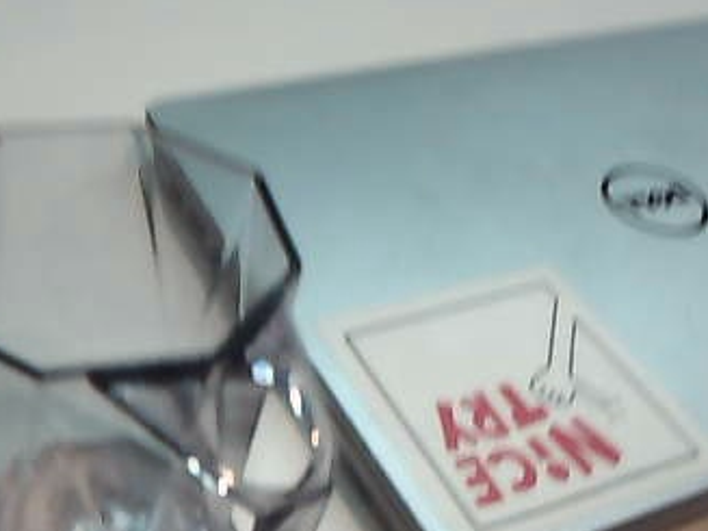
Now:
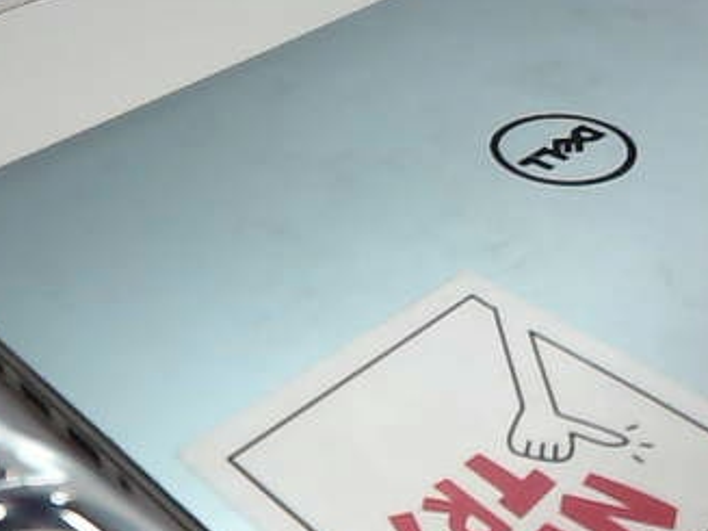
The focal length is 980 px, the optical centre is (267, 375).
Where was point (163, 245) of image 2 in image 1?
[341, 182]
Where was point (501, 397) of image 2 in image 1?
[537, 354]
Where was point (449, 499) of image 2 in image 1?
[477, 403]
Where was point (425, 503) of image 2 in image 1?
[461, 401]
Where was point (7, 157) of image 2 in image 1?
[241, 77]
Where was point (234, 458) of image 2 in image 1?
[349, 337]
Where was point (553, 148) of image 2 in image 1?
[647, 197]
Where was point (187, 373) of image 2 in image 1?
[334, 275]
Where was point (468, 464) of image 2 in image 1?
[499, 387]
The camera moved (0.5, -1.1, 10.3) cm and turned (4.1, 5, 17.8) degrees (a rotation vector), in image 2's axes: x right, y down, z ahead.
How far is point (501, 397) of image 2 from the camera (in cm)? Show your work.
In image 1: (537, 354)
Lens distortion: small
Without the rotation = (537, 354) rotated by (-4.1, -5, -17.8) degrees = (440, 356)
Parallax in x = 440 − 501 = -61 px
Pixels from centre = 440 − 267 = 173 px
Depth = (focal length × move right − pixels from centre × move ahead) / parallax = (980 × 0.5 − 173 × 10.3) / (-61) = (490 − 1781.9) / (-61) = -1291.9 / (-61) = 21.2 cm
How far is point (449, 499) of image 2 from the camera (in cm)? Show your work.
In image 1: (477, 403)
Lens distortion: small
Without the rotation = (477, 403) rotated by (-4.1, -5, -17.8) degrees = (400, 420)
Parallax in y = 420 − 499 = -79 px
Pixels from centre = 420 − 375 = 45 px
Depth = (focal length × move down − pixels from centre × move ahead) / parallax = (980 × (-1.1) − 45 × 10.3) / (-79) = (-1078 − 463.5) / (-79) = -1541.5 / (-79) = 19.5 cm
